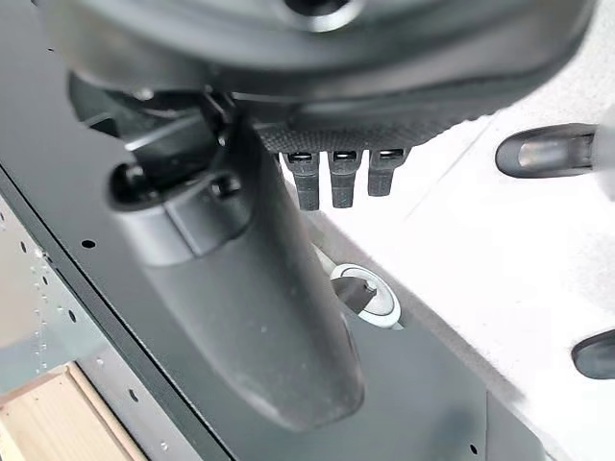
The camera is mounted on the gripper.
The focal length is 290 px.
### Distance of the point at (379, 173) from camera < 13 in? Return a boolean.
True

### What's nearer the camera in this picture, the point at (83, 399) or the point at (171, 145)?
The point at (171, 145) is closer.

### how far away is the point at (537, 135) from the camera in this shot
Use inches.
Its depth is about 14.9 in.

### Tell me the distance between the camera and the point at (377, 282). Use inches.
Close to 20.6 in.

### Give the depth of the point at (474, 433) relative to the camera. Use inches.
Around 14.6 in.

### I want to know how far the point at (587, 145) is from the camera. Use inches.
I'd estimate 13.8 in.

